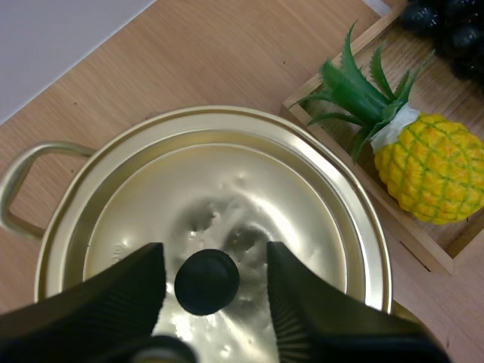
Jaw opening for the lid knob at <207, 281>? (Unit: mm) 27
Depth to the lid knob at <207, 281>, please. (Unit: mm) 116
